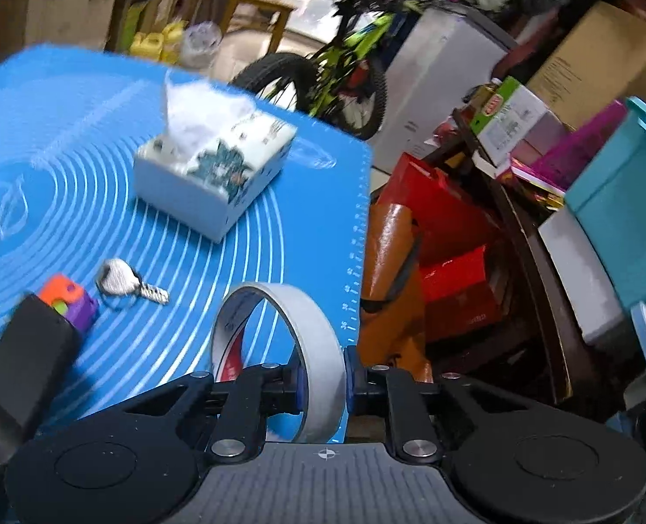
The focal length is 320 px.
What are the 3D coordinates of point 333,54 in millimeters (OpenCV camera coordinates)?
(26, -535, 712)

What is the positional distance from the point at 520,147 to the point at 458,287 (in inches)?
14.35

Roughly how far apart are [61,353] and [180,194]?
14.1 cm

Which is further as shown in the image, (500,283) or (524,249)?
(500,283)

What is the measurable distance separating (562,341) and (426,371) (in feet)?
0.901

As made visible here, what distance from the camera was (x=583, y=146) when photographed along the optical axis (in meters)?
0.473

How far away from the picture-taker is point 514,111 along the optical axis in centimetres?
63.9

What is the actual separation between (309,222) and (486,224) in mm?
656

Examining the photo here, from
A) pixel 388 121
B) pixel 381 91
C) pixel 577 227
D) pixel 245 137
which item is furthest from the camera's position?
pixel 388 121

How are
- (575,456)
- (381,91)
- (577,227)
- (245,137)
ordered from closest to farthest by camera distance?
(575,456), (245,137), (577,227), (381,91)

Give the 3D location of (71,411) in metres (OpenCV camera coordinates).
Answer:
(-0.144, 0.082, 0.128)

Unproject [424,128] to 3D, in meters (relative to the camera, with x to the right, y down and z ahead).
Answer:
(0.393, -0.526, 1.158)

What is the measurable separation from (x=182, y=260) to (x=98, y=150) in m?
0.161

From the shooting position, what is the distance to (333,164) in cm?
37.8

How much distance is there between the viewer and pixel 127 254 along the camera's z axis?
0.668 feet

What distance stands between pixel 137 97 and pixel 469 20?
109.7 cm

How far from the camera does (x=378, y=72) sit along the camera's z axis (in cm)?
104.6

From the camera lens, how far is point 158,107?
320mm

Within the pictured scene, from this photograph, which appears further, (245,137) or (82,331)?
(245,137)

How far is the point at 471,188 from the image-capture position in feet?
3.122

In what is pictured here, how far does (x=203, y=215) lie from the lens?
22.3cm

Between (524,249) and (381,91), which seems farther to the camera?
(381,91)

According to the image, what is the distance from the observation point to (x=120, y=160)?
251mm
